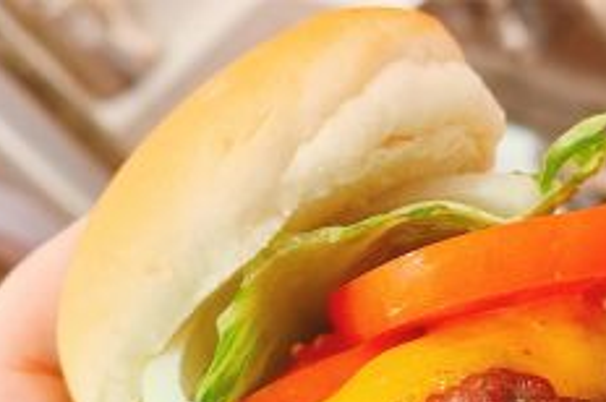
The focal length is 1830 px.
Estimate the true distance between the burger at (361, 345) and the surface at (589, 254). Roughly is fine. Don't use digits.
Forty-three millimetres
Give the depth of the top bun at (262, 176) relative to the camera. Roughly is fine. Don't use digits.
Two hundred ninety-eight millimetres
How far is it from the top bun at (262, 176) over to the tomato slice at (515, 264)? Roughly is fine. Don't use digits.
Forty-four millimetres
What distance is the tomato slice at (515, 264) from the camera at? Roughly is fine. Don't use digits.
Three hundred millimetres
Quick one: depth of the burger at (361, 345)? Roughly is fine. Don't use digits.
Three hundred fifteen millimetres
Estimate the distance that separates the surface at (390, 27) and the surface at (254, 246). Roughly is fine. Don't use digits.
Forty-three millimetres
Looking at this photo, what's the depth of the surface at (254, 246)? Roughly is fine. Don't use digits.
Three hundred two millimetres
